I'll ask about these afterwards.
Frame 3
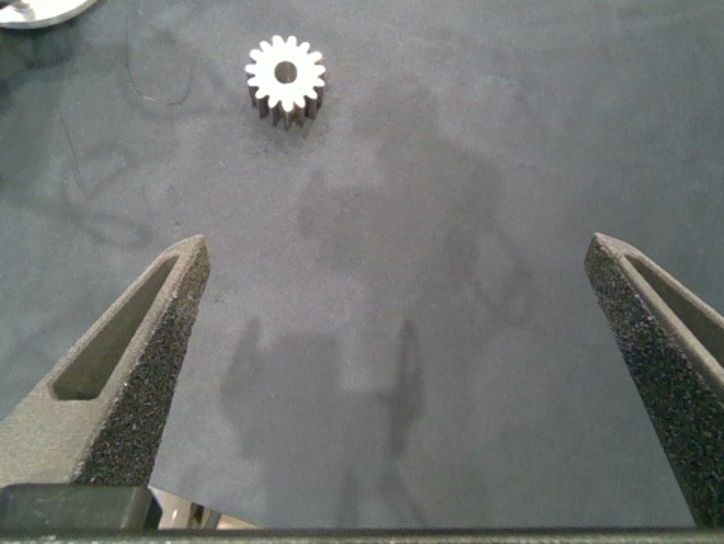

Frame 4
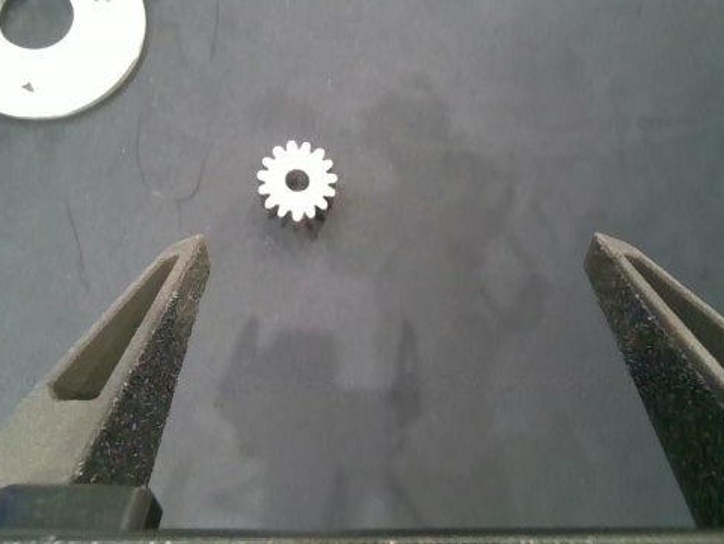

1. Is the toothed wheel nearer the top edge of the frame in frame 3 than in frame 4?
yes
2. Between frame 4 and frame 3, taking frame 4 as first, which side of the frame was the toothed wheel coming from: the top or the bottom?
the bottom
